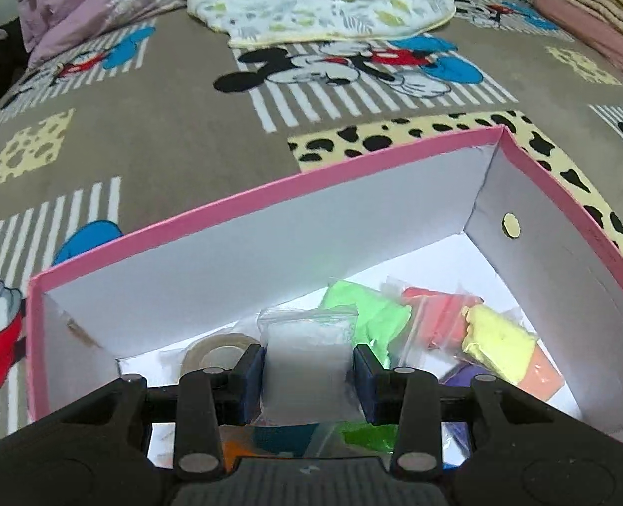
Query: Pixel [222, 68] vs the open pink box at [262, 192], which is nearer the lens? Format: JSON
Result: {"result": "open pink box at [262, 192]"}
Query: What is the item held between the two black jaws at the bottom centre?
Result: A clear packet of white material
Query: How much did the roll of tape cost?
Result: The photo doesn't show what the tape cost, so I can't tell.
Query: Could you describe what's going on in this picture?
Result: A black gripper is holding a small packet of white material over an open box with a white interior and pink edges. Inside the box are colourful packets and a roll of tape. The box rests on a brown cloth printed with cartoon mice, stripes and spots.
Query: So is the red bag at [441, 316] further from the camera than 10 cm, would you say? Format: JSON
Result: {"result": true}
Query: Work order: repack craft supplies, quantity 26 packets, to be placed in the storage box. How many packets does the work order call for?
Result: The work order calls for 26 packets.
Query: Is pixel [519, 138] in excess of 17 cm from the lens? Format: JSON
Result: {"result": true}
